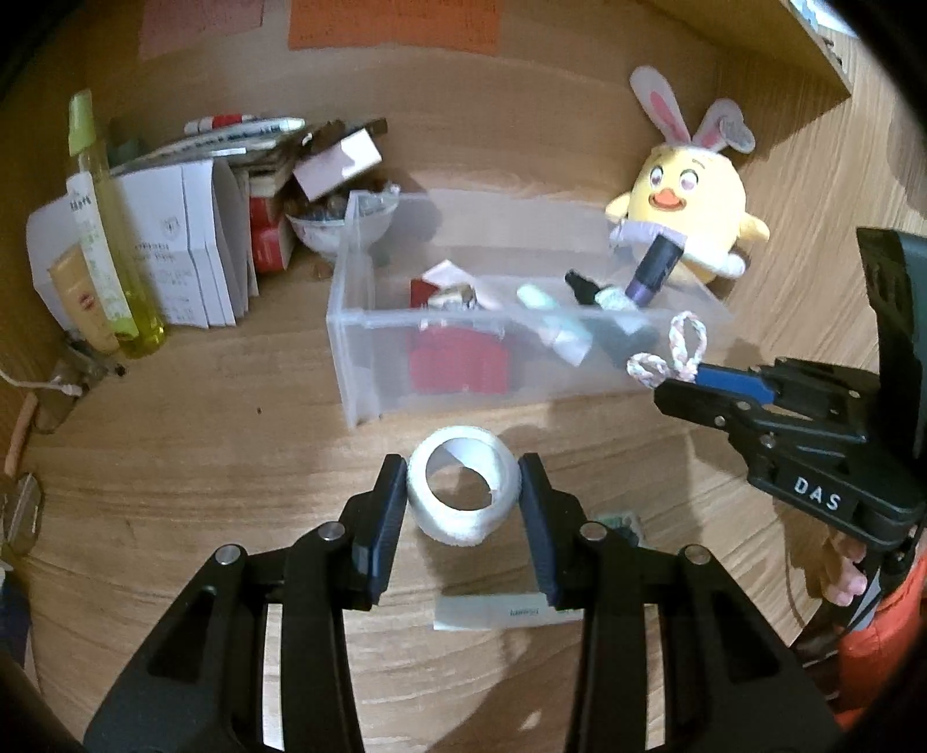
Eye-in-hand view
[INFO] the tape roll at <474, 448> measured width: 3.9 centimetres
[INFO] camera range to the tape roll at <474, 448>: 12.4 centimetres
